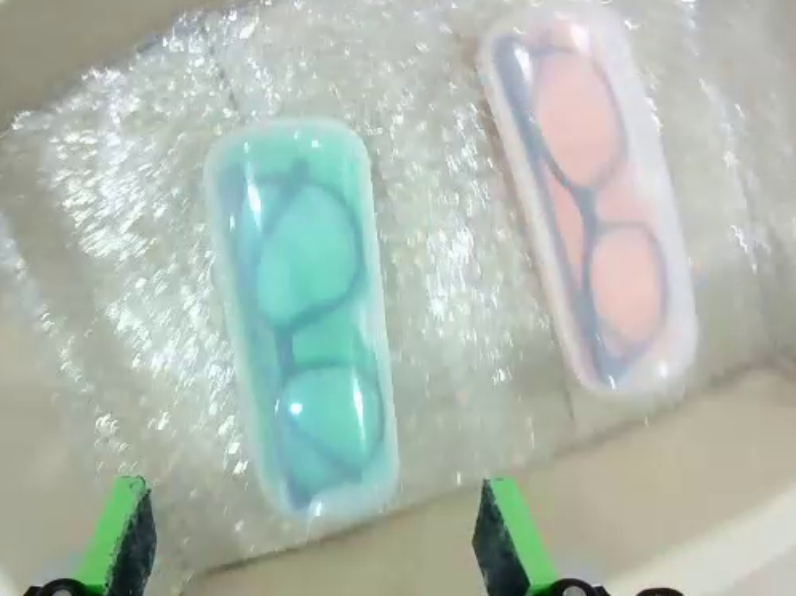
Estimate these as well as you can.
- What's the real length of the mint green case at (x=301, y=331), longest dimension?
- About 165 millimetres
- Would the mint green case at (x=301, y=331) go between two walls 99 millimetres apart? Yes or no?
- Yes
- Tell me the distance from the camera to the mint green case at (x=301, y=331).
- About 220 millimetres
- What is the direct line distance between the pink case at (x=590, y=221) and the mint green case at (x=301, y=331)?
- About 120 millimetres
